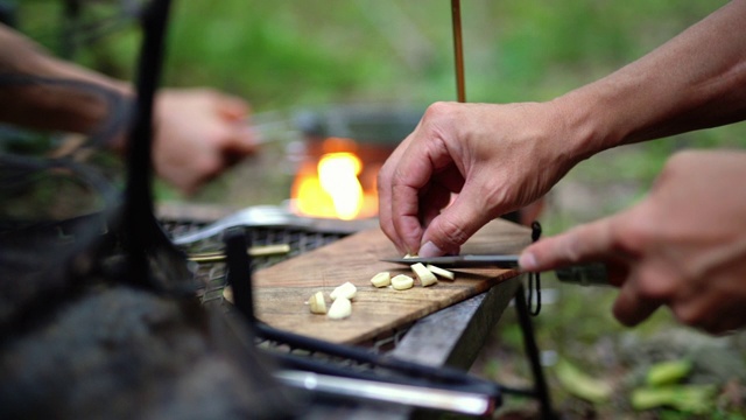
distance camera to the wooden cutting board ... 0.81 m
